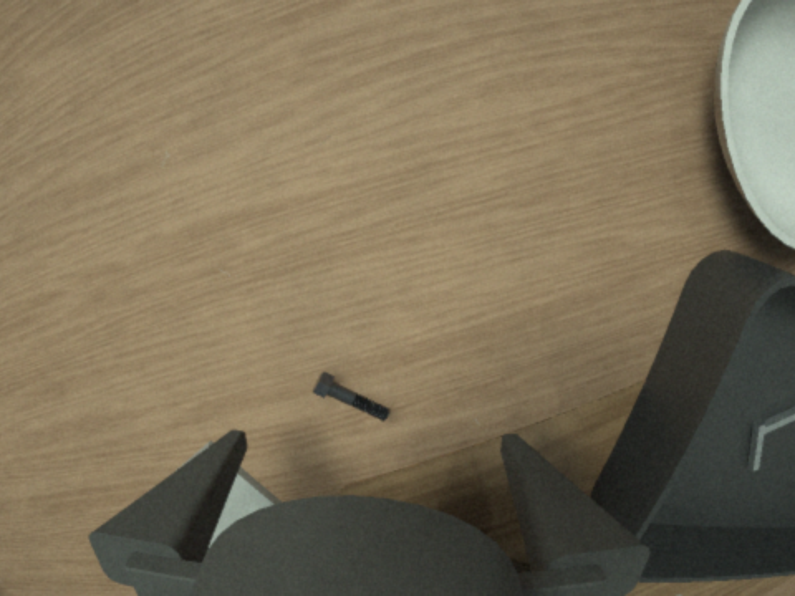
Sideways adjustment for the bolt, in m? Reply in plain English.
0.011 m left or so.
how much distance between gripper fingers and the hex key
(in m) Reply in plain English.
I estimate 0.207 m.
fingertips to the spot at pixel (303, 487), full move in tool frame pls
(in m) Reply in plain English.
The move is 0.033 m left, 0.053 m down and 0.041 m forward.
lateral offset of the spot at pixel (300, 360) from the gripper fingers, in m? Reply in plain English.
Should be 0.029 m left.
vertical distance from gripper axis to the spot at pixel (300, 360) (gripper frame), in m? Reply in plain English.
A correction of 0.009 m up.
